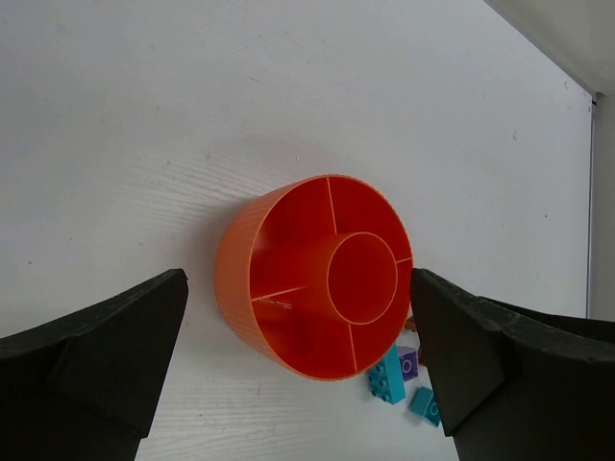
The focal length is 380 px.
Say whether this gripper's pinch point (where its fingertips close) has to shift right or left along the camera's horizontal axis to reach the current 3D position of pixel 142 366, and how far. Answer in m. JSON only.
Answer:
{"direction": "left", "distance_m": 0.045}

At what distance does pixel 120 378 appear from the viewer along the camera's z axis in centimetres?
10.0

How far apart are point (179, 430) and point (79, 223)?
0.177 metres

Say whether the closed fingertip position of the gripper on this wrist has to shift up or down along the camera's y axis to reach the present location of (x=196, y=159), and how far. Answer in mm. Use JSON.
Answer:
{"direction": "up", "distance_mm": 79}

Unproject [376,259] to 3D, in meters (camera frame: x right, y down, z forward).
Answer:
(0.048, 0.017, 0.275)

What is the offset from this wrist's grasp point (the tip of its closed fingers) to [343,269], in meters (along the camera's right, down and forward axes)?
(0.033, 0.011, 0.154)

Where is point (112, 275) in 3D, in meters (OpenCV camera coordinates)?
(-0.145, 0.029, 0.275)

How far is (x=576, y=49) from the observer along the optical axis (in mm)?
673

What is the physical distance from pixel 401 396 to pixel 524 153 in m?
0.438

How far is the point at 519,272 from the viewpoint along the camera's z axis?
56.9 centimetres

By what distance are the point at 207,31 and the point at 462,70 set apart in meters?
0.361

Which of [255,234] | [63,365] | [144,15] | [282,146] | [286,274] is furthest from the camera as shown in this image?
[282,146]

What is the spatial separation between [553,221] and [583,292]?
16.4 cm

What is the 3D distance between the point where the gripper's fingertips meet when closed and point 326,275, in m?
0.086

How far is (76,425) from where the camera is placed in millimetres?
82

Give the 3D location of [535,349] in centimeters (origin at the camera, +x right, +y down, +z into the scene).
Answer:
(4.1, 2.1, 6.8)

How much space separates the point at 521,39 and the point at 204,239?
611 mm

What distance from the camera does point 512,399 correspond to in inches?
2.95

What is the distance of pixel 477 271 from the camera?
51.1 centimetres

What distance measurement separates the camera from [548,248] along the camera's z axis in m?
0.619

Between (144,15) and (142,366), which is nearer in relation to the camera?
(142,366)

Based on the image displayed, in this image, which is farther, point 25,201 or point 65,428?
point 25,201

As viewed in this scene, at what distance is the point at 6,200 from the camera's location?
243mm

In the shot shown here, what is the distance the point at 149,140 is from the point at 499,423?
0.293m

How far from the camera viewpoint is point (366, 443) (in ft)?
1.299

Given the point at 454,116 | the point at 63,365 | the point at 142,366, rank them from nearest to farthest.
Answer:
the point at 63,365, the point at 142,366, the point at 454,116

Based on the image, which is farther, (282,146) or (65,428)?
(282,146)
